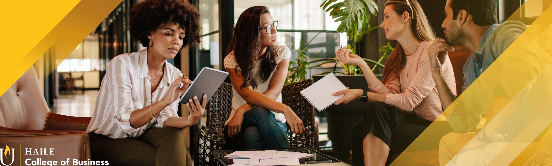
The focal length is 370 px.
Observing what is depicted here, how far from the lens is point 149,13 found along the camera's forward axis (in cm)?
187

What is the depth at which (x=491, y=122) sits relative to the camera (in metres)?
1.24

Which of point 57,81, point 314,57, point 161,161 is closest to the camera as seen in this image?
point 161,161

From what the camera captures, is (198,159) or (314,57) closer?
(198,159)

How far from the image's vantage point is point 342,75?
2408 mm

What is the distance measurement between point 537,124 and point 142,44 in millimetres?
1779

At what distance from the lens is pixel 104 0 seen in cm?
510

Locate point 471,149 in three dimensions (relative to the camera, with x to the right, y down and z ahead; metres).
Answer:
(0.68, 0.23, 1.29)

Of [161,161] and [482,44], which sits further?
[161,161]

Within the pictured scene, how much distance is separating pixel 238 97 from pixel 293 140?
0.41m

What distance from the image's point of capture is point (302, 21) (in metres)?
3.14

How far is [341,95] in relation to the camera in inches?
70.7

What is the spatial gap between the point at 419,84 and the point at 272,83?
862 millimetres

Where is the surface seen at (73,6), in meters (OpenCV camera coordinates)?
(-1.97, -0.75, 3.67)

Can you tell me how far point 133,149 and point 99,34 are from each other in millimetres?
14148

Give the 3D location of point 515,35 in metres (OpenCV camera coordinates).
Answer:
(0.73, -0.14, 1.14)

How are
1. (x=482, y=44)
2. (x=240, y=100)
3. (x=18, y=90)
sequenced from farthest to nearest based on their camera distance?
(x=240, y=100), (x=18, y=90), (x=482, y=44)

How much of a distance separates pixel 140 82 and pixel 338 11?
4.04 feet

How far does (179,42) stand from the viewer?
74.2 inches

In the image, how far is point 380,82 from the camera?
1.82 meters

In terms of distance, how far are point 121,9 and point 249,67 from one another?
7.40m

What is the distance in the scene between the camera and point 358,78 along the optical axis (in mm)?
2393

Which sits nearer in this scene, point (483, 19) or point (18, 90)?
point (483, 19)
